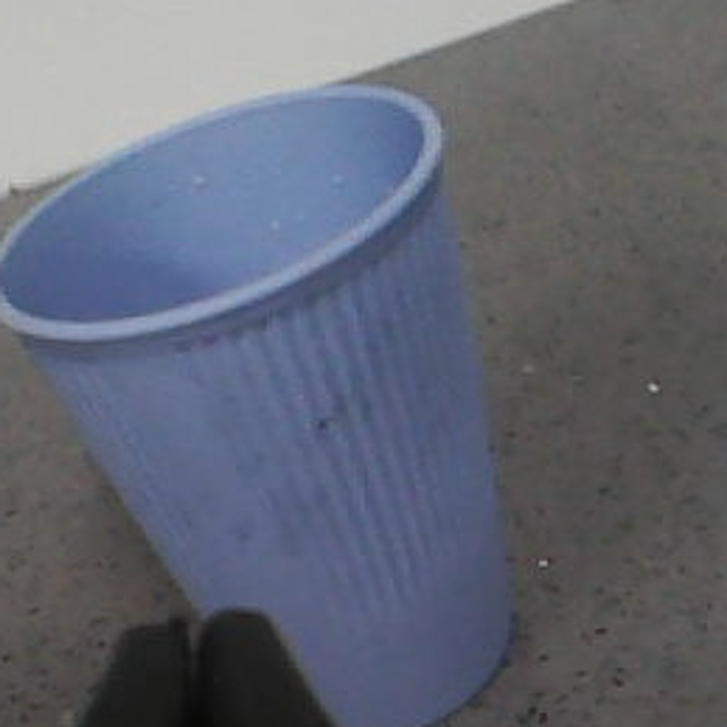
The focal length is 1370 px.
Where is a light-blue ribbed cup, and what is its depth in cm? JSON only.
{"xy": [237, 298], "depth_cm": 19.9}
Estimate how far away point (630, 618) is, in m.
0.266
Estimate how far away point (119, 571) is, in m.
0.337
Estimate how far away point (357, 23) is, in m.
0.564
